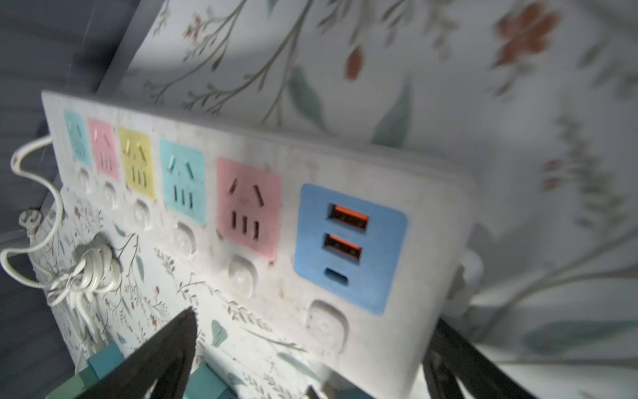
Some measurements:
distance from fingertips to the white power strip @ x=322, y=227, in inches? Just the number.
1.8
